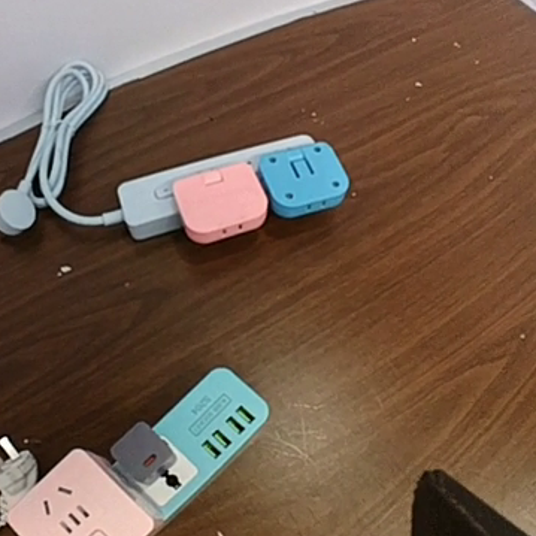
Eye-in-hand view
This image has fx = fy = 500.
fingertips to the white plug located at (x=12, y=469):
25.2 cm.
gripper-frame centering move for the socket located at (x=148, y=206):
4.5 cm left; 4.9 cm down.
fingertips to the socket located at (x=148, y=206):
31.8 cm.
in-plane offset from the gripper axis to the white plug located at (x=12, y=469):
12.5 cm left; 16.7 cm down.
